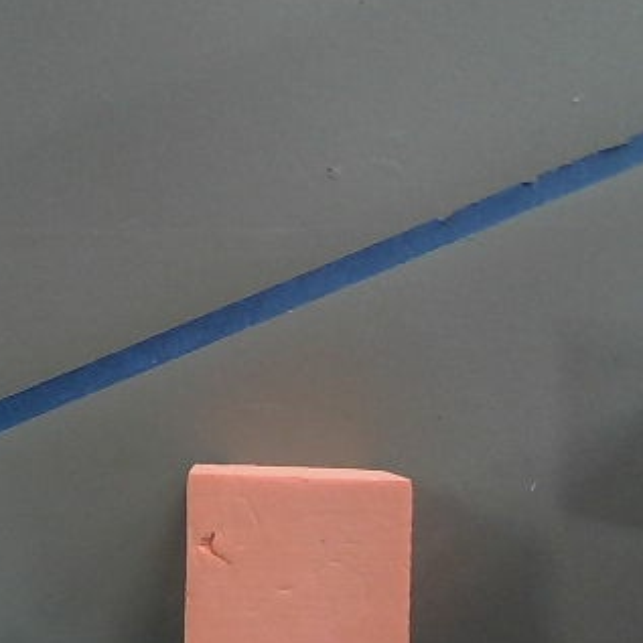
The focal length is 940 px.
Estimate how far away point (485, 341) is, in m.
0.323
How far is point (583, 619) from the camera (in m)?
0.322
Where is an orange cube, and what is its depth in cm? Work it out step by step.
Position in the image: (297, 550)
Edges: (187, 578), (408, 582)
Span in the image = √((408 - 187)² + (582 - 578)²) = 221 px
True span ≈ 6.1 cm
Distance from the camera = focal length · true span / span in the image = 940 · 6.1 / 221 = 25.9 cm
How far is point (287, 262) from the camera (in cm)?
32.2
